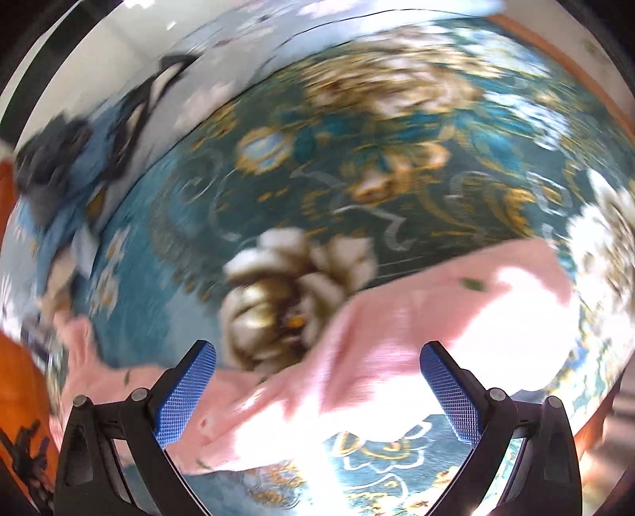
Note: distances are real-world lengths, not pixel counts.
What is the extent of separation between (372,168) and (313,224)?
0.280 ft

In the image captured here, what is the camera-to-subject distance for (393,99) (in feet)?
0.80

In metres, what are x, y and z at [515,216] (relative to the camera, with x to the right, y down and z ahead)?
(0.197, -0.056, 0.178)

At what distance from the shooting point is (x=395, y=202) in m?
0.22

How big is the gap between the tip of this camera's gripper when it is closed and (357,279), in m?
0.10

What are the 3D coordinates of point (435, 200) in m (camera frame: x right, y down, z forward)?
(0.112, -0.069, 0.207)

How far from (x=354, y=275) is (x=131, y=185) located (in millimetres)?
453

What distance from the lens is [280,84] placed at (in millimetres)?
310

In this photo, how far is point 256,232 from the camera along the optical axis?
256 mm

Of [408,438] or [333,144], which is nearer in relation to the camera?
[408,438]

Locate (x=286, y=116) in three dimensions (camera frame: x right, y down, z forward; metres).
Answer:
(-0.042, -0.214, 0.285)

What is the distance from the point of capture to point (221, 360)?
0.24 metres

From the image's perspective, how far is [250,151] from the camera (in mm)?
288

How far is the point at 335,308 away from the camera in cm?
21.3

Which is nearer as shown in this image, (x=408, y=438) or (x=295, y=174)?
(x=408, y=438)

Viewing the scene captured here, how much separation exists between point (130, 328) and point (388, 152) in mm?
426

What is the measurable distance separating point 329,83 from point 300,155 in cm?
14.8

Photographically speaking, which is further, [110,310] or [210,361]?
[110,310]

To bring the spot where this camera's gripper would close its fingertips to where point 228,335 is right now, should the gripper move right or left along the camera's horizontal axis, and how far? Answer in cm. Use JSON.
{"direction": "left", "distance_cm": 9.5}

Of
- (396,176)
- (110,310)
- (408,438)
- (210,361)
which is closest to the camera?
(210,361)

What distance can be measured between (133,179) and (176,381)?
0.46m

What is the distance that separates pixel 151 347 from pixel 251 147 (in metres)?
0.31

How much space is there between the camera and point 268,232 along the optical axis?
25.1 centimetres

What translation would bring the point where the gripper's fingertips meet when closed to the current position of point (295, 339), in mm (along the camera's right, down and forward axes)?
(-21, 25, 89)

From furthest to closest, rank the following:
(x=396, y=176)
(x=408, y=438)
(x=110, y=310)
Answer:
1. (x=110, y=310)
2. (x=396, y=176)
3. (x=408, y=438)

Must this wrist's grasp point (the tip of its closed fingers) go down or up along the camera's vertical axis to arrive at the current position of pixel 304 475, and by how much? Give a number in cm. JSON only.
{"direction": "down", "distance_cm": 17.5}

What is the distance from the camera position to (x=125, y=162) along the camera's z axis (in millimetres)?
319
